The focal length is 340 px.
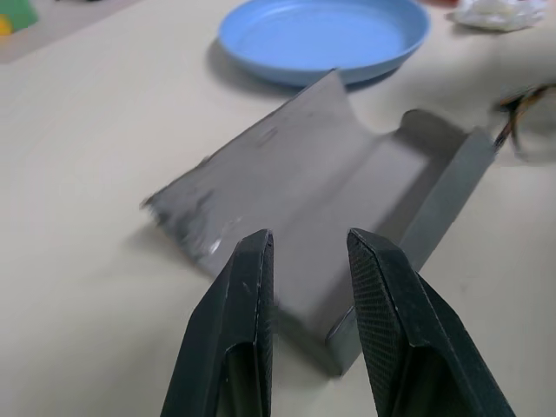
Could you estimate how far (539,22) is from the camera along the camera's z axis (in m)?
0.325

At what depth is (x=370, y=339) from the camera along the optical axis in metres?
0.078

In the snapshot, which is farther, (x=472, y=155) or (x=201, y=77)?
(x=201, y=77)

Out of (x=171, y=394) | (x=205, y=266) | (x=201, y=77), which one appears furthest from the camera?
(x=201, y=77)

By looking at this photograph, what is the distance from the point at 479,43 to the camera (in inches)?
12.16

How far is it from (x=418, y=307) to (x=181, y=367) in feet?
0.146

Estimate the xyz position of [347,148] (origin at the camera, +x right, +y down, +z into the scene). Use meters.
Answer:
(0.046, -0.042, 0.229)

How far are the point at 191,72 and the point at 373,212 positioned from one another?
0.225 metres

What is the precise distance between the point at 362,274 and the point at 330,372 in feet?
0.233

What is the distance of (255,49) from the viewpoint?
324mm

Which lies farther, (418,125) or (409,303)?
(418,125)

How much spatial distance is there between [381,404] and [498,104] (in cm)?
24.5

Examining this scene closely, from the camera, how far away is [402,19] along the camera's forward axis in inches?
13.09

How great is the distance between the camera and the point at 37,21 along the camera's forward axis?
463mm

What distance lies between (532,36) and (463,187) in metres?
0.235

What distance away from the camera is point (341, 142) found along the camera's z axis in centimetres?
23.1

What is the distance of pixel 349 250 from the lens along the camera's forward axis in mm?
101

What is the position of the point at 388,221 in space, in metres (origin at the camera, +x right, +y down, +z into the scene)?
(0.061, 0.006, 0.188)

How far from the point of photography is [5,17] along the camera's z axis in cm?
43.2

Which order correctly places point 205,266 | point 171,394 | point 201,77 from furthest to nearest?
point 201,77 > point 205,266 > point 171,394

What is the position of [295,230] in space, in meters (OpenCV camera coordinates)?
(0.009, 0.011, 0.189)

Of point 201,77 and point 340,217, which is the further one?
point 201,77
